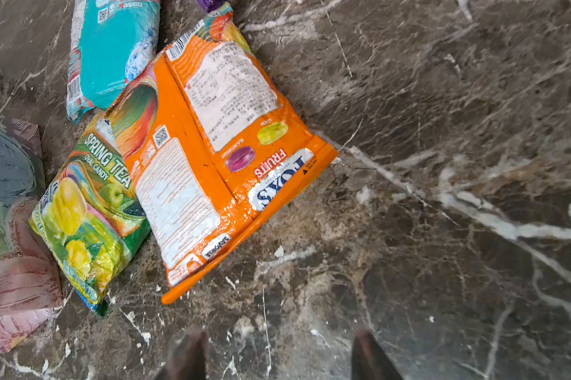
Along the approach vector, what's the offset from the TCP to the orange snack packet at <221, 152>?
4.4 inches
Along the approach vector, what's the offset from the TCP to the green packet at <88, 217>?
5.6 inches
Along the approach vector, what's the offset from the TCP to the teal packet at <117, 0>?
9.7 inches
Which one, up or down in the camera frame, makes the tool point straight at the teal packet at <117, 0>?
up
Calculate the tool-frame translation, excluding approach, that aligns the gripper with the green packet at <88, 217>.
left: 5.5 inches, down: 2.3 inches
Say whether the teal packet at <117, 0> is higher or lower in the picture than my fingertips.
higher
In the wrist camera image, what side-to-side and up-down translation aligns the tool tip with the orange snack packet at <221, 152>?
left: 1.2 inches, up: 0.3 inches
